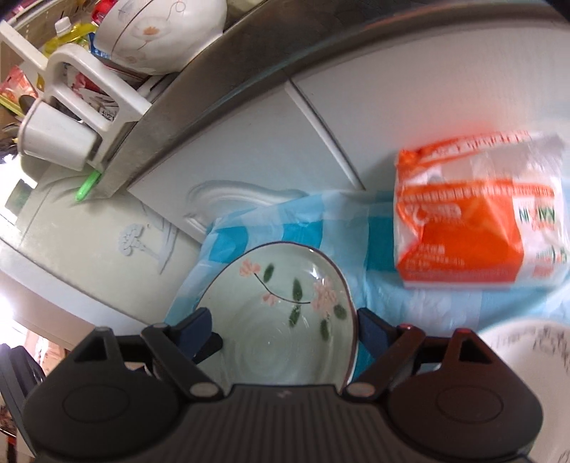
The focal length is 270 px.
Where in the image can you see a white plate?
[527,353]

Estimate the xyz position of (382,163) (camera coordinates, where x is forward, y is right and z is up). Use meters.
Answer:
(0.195, 0.078, 0.066)

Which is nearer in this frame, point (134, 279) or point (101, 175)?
point (101, 175)

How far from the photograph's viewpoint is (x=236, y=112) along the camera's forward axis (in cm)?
19.3

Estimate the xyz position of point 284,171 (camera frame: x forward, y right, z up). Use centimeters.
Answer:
(24.8, -0.1, 7.2)

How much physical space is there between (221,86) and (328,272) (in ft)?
0.462

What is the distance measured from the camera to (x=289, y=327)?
171mm

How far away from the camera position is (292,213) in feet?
0.917

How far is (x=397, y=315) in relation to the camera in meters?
0.173

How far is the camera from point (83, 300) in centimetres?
37.7

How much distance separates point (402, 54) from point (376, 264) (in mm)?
156

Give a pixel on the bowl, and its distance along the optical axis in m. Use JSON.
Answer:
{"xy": [281, 321], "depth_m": 0.177}

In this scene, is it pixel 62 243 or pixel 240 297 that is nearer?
pixel 240 297

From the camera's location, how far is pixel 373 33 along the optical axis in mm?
103

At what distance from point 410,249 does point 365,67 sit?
0.115 meters

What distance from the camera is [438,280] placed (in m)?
0.148

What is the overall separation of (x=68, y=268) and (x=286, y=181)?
44.5cm

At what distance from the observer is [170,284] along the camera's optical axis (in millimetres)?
557

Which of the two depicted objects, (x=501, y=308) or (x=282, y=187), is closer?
(x=501, y=308)
